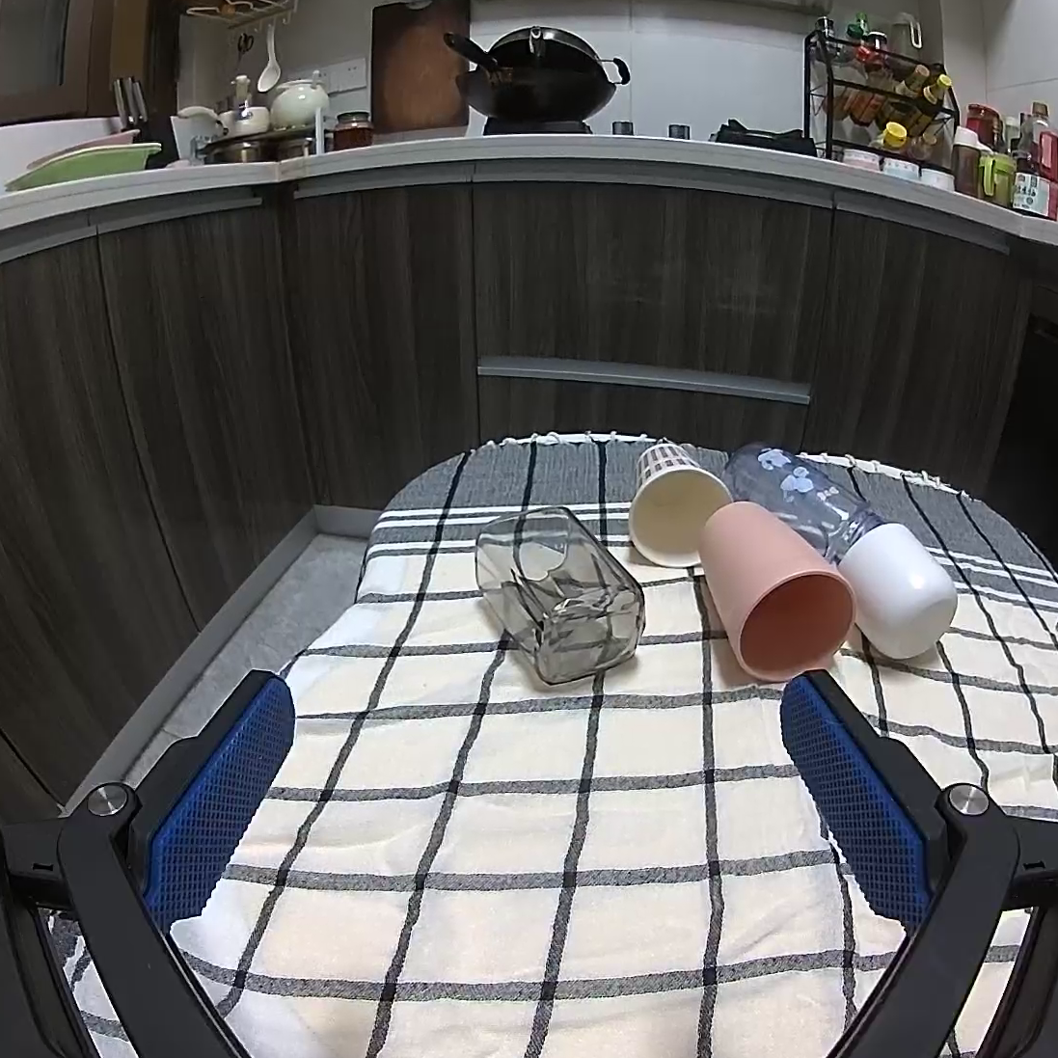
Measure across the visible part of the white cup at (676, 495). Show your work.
Real size ≈ 7.5 cm
Endpoints: (645, 557), (694, 461)
Size in the image = √((694 − 645)² + (557 − 461)²) = 108 px
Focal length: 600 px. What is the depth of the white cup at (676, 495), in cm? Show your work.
Distance from the camera = focal length × real size ÷ size in the image = 600 × 7.5 ÷ 108 = 41.7 cm
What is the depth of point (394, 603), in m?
0.370
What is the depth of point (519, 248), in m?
0.913
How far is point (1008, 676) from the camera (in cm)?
28.8
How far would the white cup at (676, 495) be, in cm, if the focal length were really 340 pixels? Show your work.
Distance from the camera = focal length × real size ÷ size in the image = 340 × 7.5 ÷ 108 = 23.6 cm
